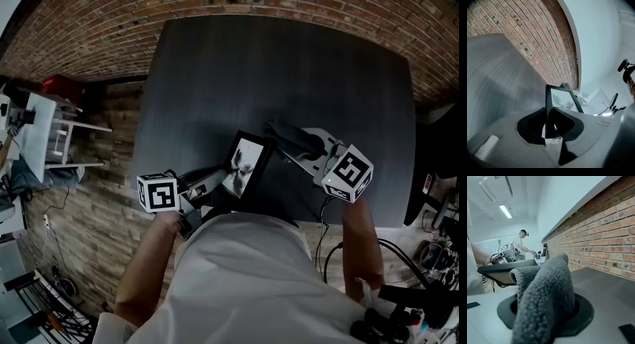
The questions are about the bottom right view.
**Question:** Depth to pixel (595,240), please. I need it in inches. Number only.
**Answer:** 24.2

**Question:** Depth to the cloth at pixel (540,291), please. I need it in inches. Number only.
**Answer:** 2.5

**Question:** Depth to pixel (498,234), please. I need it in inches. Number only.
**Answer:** 125.3

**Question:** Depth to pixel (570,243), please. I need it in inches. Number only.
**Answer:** 43.5

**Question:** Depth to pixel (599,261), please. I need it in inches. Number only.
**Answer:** 24.5

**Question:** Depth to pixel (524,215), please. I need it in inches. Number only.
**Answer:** 124.6

